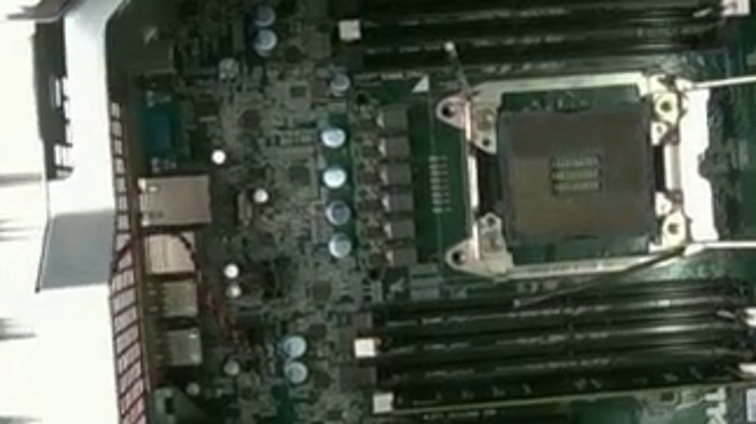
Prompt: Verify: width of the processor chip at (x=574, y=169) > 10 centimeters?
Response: No.

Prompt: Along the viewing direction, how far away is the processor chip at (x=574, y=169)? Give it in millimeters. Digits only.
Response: 353

